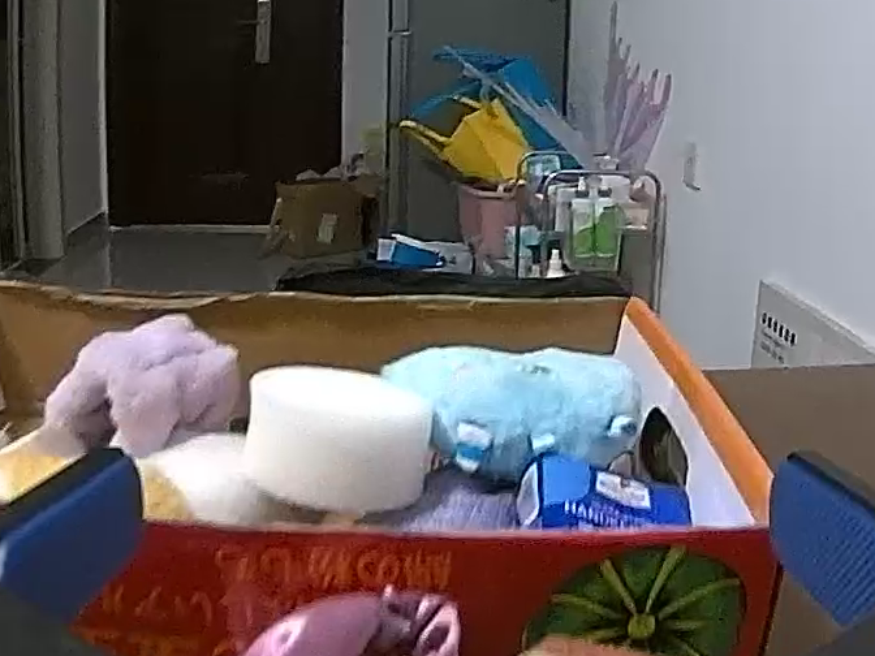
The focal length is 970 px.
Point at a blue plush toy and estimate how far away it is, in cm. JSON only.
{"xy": [504, 409], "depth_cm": 30.6}
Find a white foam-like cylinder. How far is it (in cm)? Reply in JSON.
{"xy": [330, 439], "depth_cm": 29.3}
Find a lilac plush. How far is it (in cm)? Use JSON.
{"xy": [149, 385], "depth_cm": 32.3}
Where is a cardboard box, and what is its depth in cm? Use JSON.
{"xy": [199, 591], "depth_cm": 23.1}
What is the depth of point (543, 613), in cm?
23.3
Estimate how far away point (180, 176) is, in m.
4.73
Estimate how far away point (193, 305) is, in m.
0.45
